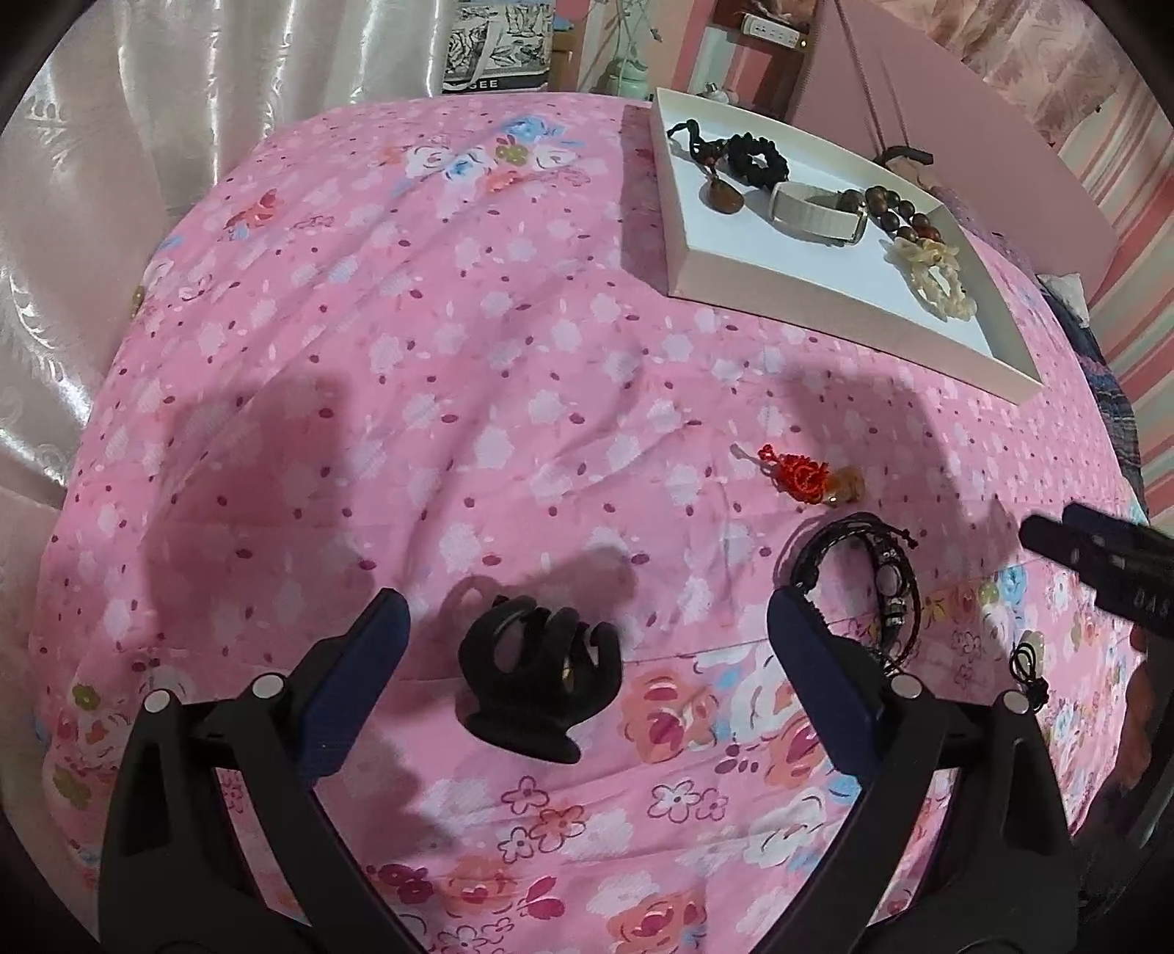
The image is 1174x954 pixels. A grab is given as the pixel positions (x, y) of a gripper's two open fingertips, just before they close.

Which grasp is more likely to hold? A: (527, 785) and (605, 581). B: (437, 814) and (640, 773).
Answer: A

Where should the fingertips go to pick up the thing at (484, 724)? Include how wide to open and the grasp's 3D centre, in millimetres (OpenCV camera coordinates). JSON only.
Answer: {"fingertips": [[433, 715], [640, 625]], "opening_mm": 75, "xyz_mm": [-16, 66, 135]}

